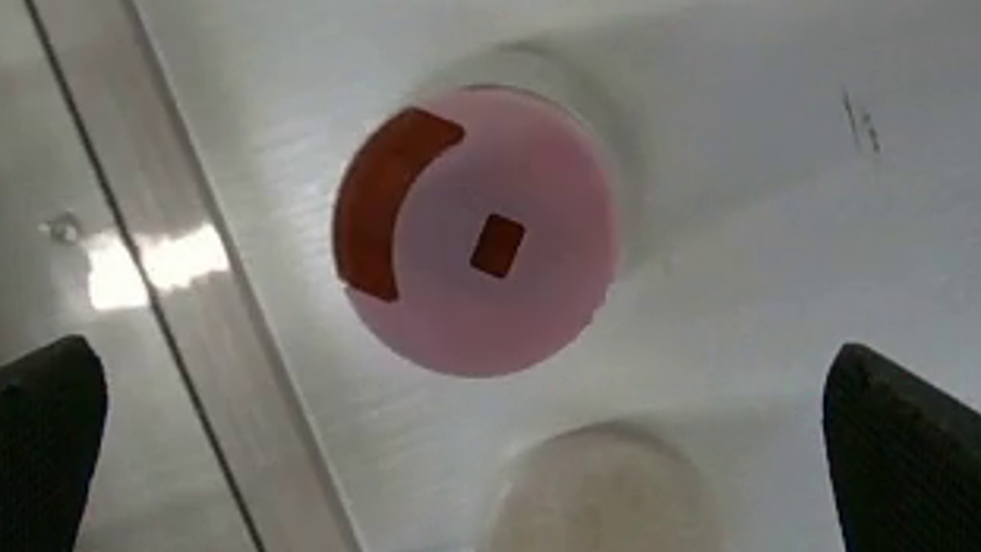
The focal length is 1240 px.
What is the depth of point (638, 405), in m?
0.309
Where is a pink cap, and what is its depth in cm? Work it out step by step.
Position in the image: (474, 219)
Endpoints: (477, 86), (477, 376)
Span in pixels = 376 - 86 = 290 px
Physical span ≈ 4.7 cm
Depth = focal length * physical span / span in pixels = 1240 * 4.7 / 290 = 20.1 cm
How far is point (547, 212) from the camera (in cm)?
19.8
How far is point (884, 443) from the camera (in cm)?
12.3
